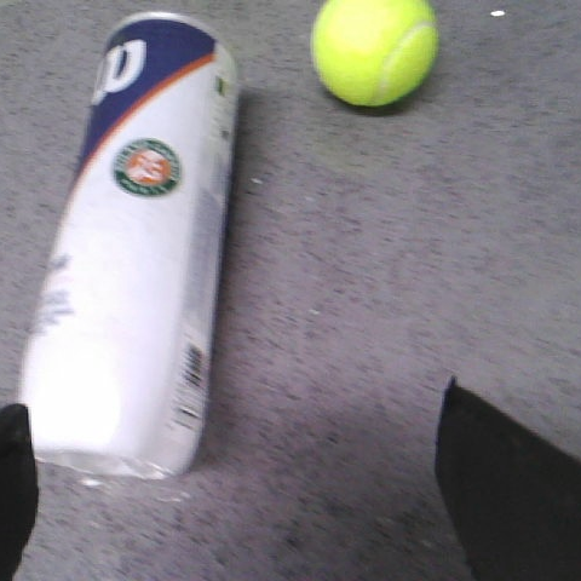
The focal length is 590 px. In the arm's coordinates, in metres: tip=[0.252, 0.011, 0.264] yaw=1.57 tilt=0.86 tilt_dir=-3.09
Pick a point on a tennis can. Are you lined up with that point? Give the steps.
Tennis can: at (120, 344)
Going straight down, the gripper lands at: (264, 530)
Error right in the image ≈ -0.049 m
Error up in the image ≈ 0.057 m
Image right, in the arm's axes = (cos(yaw), sin(yaw)) = (cos(1.57), sin(1.57)) = (0.001, 1.000)
Image up, in the arm's axes = (-sin(yaw), cos(yaw)) = (-1.000, 0.001)
Move = error right * image right + error up * image up = -0.049 * (0.001, 1.000) + 0.057 * (-1.000, 0.001) = (-0.057, -0.049) m
Target = tip + move = (0.252, 0.011) + (-0.057, -0.049) = (0.195, -0.038) m
Distance to move = sqrt((-0.057)^2 + (-0.049)^2) = 0.075 m
Lined up (within 0.02 m)? 0.075 >= 0.02, so no
